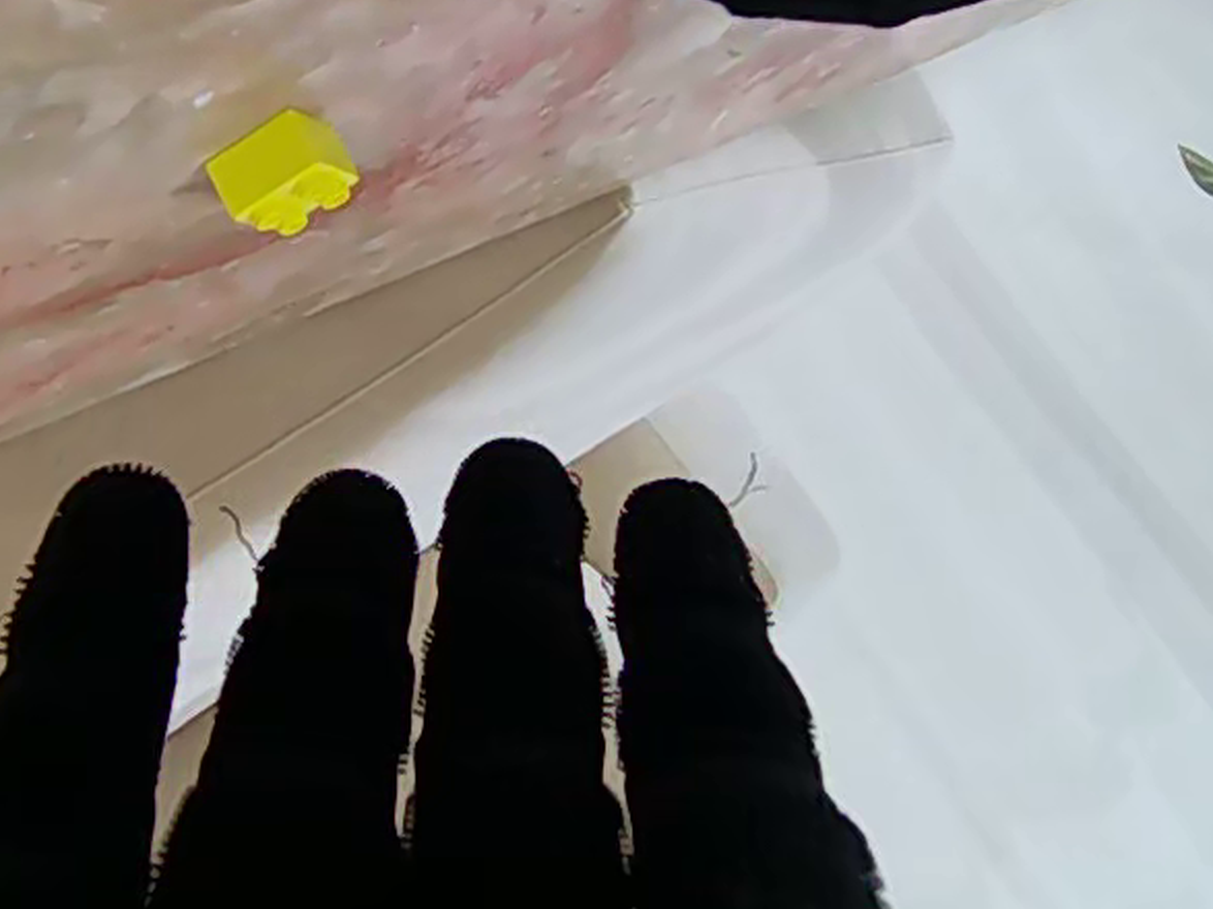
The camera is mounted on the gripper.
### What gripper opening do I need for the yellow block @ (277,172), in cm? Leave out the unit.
3.8

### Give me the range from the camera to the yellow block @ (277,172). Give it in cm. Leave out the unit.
32.0

